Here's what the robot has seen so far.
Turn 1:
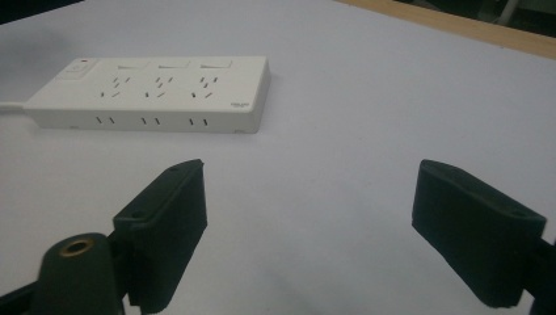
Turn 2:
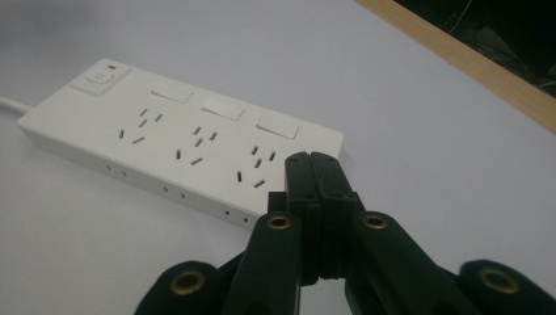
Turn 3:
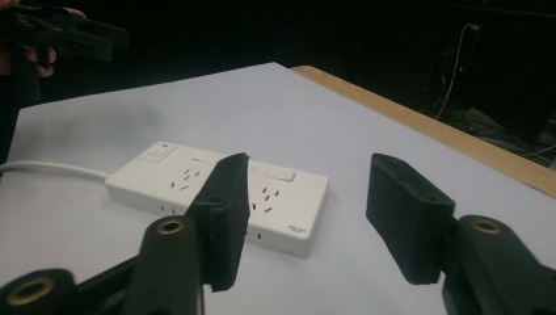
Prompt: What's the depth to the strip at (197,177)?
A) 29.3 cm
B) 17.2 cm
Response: A)

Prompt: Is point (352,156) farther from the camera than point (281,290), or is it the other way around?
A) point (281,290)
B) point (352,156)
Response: B)

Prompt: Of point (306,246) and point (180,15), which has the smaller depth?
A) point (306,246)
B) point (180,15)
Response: A)

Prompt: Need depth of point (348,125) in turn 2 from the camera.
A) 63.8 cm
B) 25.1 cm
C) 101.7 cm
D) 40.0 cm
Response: B)

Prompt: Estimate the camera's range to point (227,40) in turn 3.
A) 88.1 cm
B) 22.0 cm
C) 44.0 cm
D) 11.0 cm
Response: A)

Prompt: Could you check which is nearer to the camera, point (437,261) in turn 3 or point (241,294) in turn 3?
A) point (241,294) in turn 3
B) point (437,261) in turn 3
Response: B)

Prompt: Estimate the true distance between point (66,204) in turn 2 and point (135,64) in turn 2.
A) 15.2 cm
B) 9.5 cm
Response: A)

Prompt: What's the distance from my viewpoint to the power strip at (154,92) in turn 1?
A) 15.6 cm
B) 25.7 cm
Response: B)

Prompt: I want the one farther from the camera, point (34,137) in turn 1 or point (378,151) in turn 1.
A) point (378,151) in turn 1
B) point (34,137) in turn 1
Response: B)

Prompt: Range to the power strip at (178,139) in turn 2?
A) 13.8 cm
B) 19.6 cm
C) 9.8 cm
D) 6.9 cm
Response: B)

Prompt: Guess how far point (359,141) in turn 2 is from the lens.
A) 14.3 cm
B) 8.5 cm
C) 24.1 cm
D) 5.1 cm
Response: C)

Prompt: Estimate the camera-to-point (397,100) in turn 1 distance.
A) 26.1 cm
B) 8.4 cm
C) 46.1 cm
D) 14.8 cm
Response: A)

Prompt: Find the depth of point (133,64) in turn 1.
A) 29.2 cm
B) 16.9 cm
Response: A)

